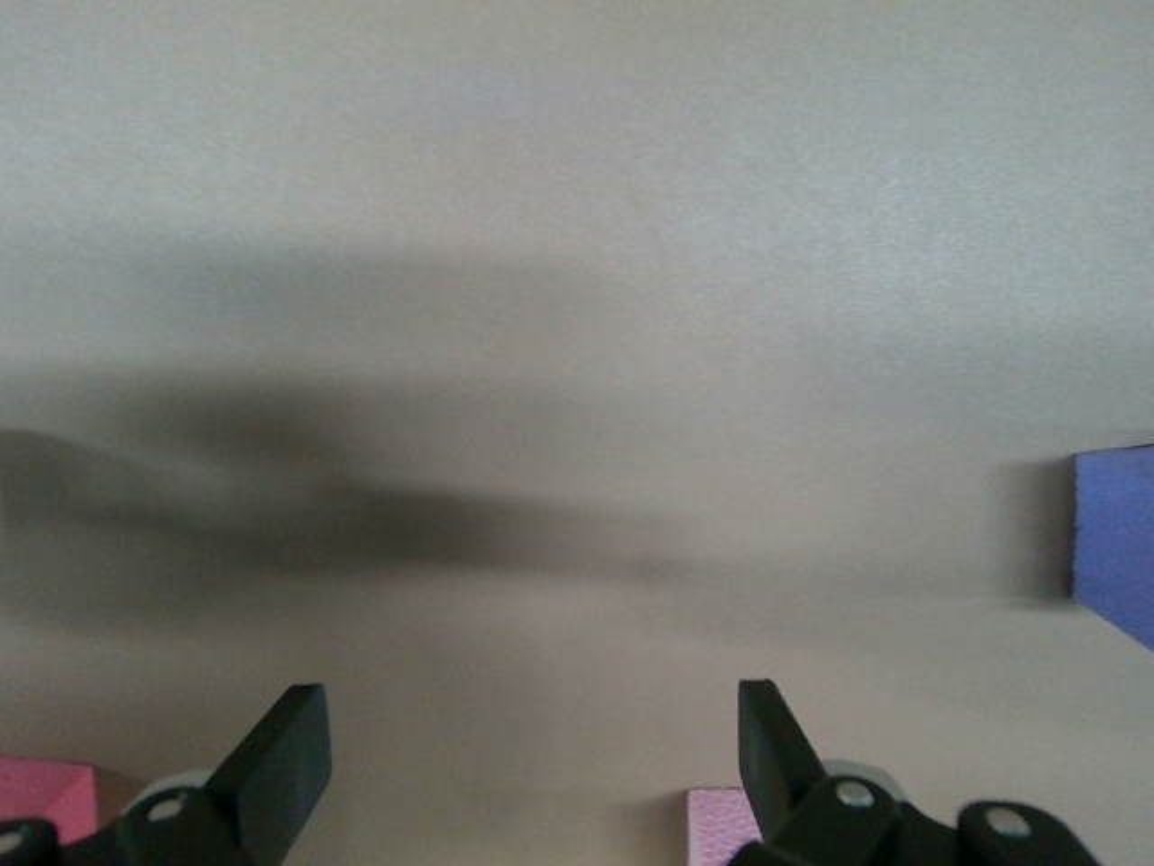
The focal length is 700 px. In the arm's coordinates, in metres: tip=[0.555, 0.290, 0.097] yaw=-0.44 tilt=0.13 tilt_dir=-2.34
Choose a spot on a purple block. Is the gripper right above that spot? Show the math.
Purple block: pixel (1115, 479)
Spot straight below the gripper: (560, 533)
Gap right in the image ≈ 0.191 m
Gap up in the image ≈ 0.025 m
Image right, in the arm's axes = (cos(yaw), sin(yaw)) = (cos(-0.44), sin(-0.44)) = (0.905, -0.426)
Image up, in the arm's axes = (-sin(yaw), cos(yaw)) = (0.426, 0.905)
Move = gap right × image right + gap up × image up = 0.191 × (0.905, -0.426) + 0.025 × (0.426, 0.905) = (0.184, -0.059) m
Target = tip + move = (0.555, 0.290) + (0.184, -0.059) = (0.739, 0.231) m
Distance to move = √(0.184² + (-0.059)²) = 0.193 m
Lined up (within 0.02 m)? 0.193 ≥ 0.02, so no
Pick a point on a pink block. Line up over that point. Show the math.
Pink block: pixel (723, 825)
Spot straight below the gripper: (560, 533)
Gap right in the image ≈ 0.063 m
Gap up in the image ≈ -0.114 m
Image right, in the arm's axes = (cos(yaw), sin(yaw)) = (cos(-0.44), sin(-0.44)) = (0.905, -0.426)
Image up, in the arm's axes = (-sin(yaw), cos(yaw)) = (0.426, 0.905)
Move = gap right × image right + gap up × image up = 0.063 × (0.905, -0.426) + (-0.114) × (0.426, 0.905) = (0.008, -0.130) m
Target = tip + move = (0.555, 0.290) + (0.008, -0.130) = (0.563, 0.160) m
Distance to move = √(0.008² + (-0.130)²) = 0.130 m
Lined up already (within 0.02 m)? 0.130 ≥ 0.02, so no
